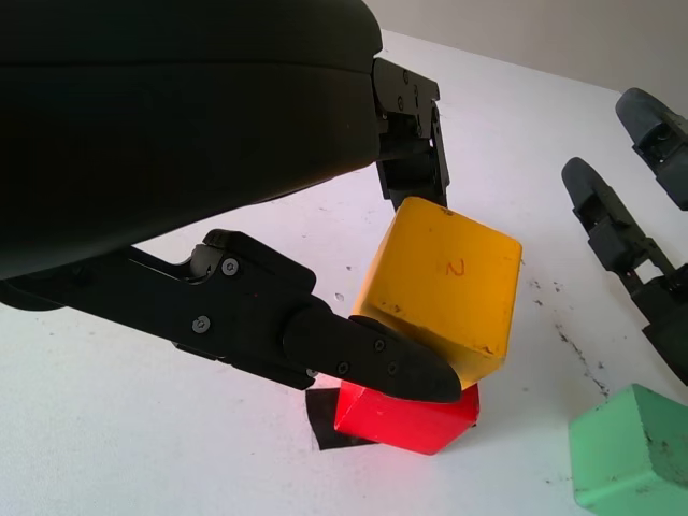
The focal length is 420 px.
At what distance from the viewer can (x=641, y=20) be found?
46.1 cm

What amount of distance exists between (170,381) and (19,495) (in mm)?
55

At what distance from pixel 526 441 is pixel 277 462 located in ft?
0.387

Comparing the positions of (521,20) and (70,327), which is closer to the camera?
(70,327)

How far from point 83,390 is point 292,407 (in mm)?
81

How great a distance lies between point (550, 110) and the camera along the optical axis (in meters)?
0.400

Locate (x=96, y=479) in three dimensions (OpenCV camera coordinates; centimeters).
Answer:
(-8.5, 7.8, 14.5)

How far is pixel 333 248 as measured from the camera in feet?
0.746

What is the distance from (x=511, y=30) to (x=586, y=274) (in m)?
0.294

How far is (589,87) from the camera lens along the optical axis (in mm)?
468

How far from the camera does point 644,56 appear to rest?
47.9cm

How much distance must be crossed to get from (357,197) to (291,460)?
146 mm

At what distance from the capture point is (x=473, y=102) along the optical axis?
1.181ft

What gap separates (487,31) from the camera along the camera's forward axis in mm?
434

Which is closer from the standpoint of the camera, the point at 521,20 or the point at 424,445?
the point at 424,445

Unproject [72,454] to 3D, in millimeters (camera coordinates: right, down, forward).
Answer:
(-95, 70, 147)

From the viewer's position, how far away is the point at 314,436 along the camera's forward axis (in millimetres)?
176

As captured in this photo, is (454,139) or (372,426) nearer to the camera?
(372,426)

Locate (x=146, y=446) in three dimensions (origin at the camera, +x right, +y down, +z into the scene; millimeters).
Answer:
(-72, 71, 154)

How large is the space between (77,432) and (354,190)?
0.177 metres

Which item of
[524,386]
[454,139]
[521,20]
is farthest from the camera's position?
[521,20]

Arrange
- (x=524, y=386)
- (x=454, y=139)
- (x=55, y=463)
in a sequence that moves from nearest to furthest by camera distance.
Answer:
1. (x=55, y=463)
2. (x=524, y=386)
3. (x=454, y=139)

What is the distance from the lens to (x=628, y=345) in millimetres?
257
